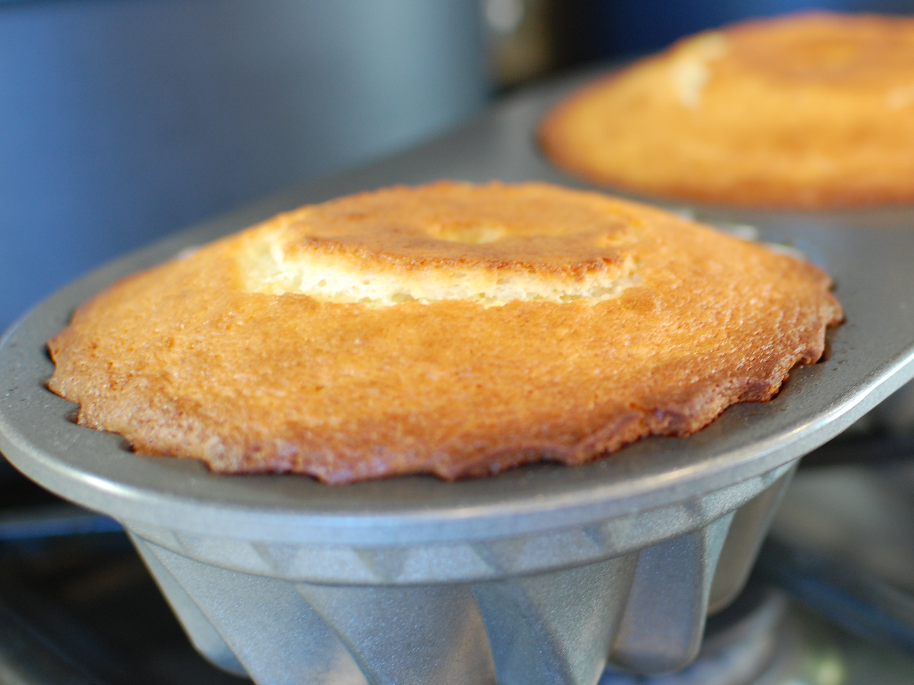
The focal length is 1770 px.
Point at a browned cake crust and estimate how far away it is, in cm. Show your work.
Pixel: (443, 336)
Edge pixels: (60, 363), (836, 304)
Size in the image = √((836 − 60)² + (363 − 304)²) = 778 px
Real size ≈ 16.2 cm
Depth = focal length × real size ÷ size in the image = 1770 × 16.2 ÷ 778 = 36.9 cm
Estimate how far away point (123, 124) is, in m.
0.48
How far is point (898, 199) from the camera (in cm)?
47.9
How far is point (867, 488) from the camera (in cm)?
54.1
